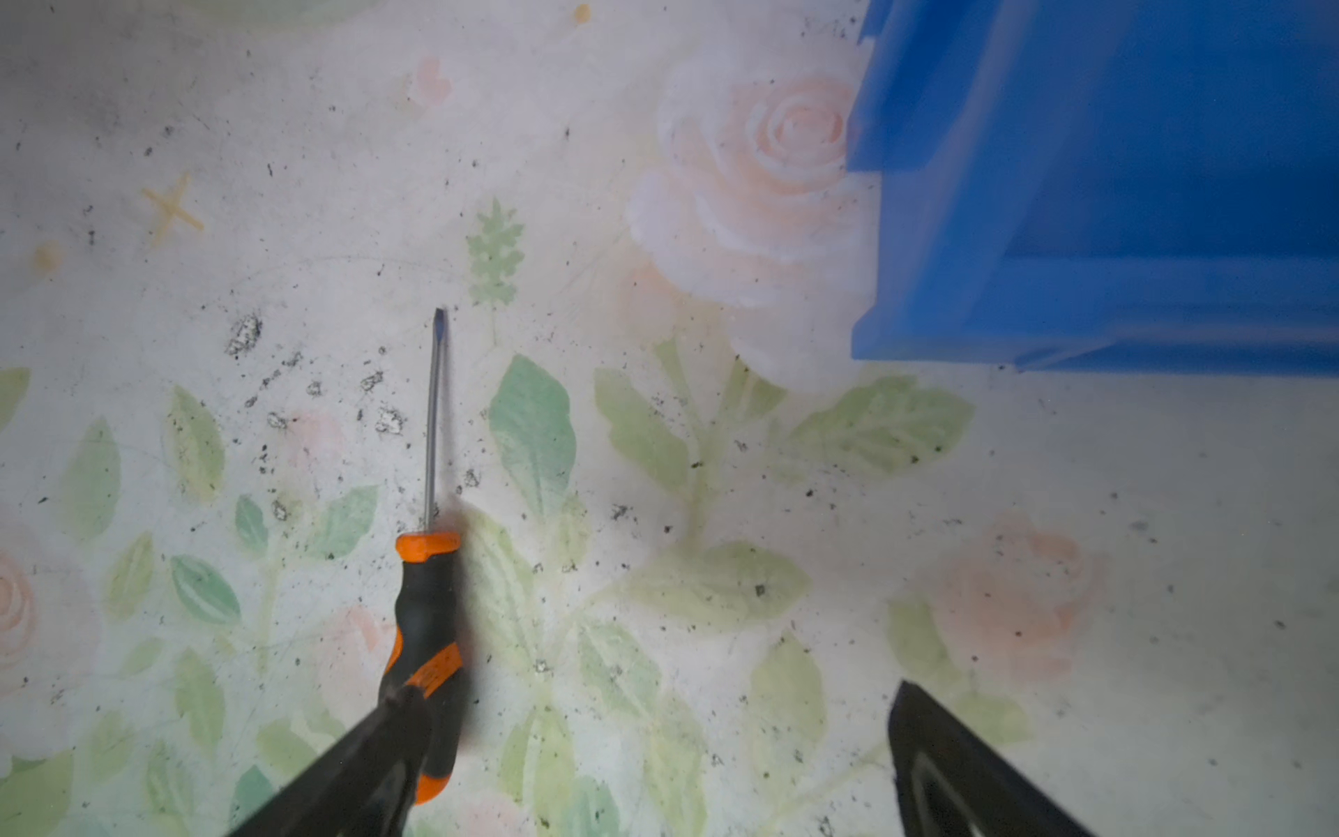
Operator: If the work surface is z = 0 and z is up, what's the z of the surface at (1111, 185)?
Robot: 0 cm.
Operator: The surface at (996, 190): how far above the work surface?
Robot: 8 cm.
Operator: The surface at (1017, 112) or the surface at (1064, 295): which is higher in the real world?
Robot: The surface at (1017, 112).
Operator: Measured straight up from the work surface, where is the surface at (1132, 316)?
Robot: 6 cm.
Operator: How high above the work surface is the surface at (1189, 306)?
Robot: 6 cm.
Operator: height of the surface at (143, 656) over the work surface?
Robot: 0 cm.
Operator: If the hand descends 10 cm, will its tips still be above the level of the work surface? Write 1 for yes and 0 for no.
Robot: 0.
